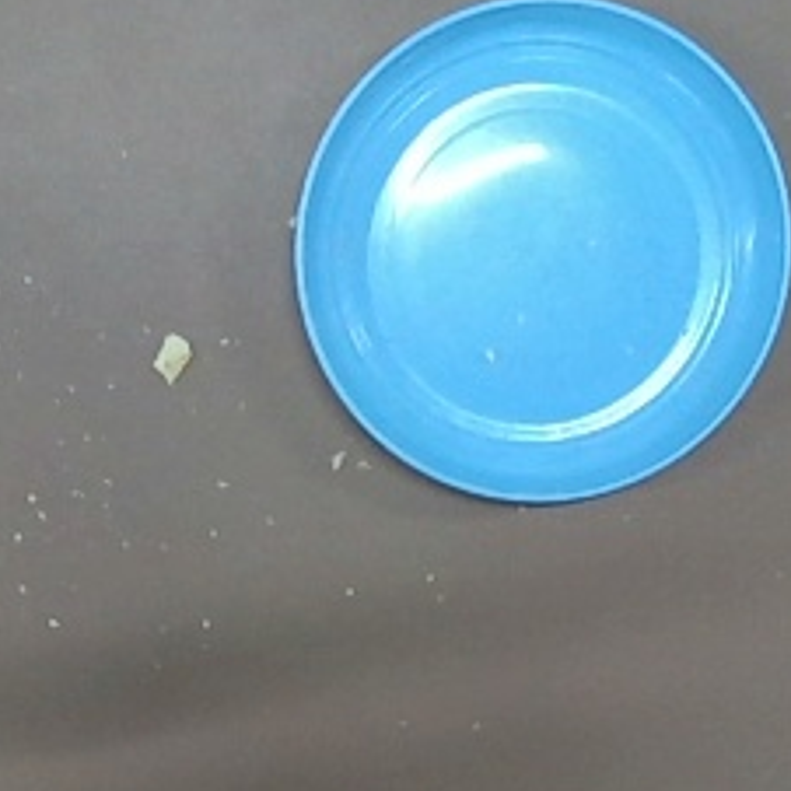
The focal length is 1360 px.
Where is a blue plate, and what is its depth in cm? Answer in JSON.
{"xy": [540, 218], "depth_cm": 55.2}
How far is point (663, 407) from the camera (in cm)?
56.1
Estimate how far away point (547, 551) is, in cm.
58.0
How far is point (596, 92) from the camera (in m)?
0.542
